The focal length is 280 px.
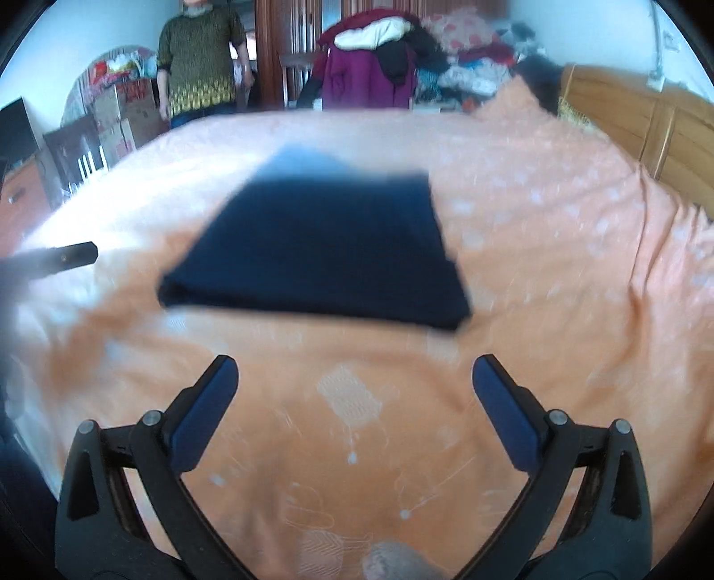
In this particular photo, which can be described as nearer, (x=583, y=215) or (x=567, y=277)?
(x=567, y=277)

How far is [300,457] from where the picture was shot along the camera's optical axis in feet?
0.442

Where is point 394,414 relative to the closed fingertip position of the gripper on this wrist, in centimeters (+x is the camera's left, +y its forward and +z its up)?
(-2.4, 2.7, -4.2)

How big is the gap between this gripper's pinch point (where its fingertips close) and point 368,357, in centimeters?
5.4

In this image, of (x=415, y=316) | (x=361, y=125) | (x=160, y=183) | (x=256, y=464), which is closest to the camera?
(x=256, y=464)

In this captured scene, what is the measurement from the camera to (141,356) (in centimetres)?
17.5

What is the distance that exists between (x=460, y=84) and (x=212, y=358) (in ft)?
5.339

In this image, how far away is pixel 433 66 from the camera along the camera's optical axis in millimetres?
1122

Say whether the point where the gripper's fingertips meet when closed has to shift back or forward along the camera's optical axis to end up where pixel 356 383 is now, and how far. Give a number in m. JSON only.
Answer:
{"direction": "forward", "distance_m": 0.042}

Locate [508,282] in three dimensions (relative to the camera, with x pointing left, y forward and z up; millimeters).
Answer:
(-145, 231, 4)

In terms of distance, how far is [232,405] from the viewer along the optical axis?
6.11 inches

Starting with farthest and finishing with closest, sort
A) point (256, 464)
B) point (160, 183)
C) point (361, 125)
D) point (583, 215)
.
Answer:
point (361, 125)
point (160, 183)
point (583, 215)
point (256, 464)

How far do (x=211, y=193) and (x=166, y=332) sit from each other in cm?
29.9

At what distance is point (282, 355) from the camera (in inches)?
7.20

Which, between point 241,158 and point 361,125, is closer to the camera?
point 241,158

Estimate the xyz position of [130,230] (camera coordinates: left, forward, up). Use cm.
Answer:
(35.3, 32.8, 8.8)

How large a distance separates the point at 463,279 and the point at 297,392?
0.170 m

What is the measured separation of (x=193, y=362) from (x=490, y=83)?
150.7cm

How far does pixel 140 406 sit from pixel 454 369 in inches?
8.83

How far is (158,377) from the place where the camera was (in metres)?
0.162

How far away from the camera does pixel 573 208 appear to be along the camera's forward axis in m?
0.343

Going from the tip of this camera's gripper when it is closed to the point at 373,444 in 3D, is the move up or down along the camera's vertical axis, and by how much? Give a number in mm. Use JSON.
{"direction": "down", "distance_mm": 55}

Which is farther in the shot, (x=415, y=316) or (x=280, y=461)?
(x=415, y=316)

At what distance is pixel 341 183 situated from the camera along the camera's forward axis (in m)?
0.336

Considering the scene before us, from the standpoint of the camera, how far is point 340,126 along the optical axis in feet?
2.462

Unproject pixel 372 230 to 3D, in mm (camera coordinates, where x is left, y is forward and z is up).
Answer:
(-18, 256, 52)
